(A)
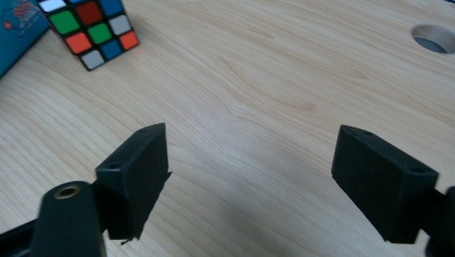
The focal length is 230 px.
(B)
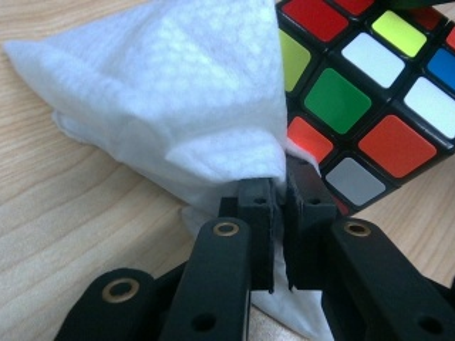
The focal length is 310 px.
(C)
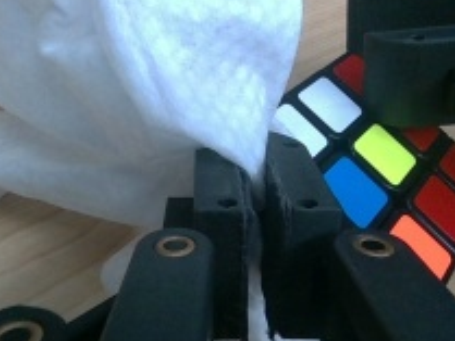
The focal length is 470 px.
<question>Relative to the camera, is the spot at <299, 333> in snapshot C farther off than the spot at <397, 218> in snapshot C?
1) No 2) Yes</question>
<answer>1</answer>
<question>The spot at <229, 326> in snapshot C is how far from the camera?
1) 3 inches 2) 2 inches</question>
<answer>1</answer>
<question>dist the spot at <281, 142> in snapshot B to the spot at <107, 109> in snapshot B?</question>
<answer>2 inches.</answer>
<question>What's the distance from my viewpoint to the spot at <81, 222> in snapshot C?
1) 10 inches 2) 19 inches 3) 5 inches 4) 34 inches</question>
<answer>3</answer>
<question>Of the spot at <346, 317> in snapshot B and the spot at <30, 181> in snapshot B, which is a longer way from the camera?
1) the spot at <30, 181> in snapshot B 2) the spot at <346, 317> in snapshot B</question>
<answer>1</answer>
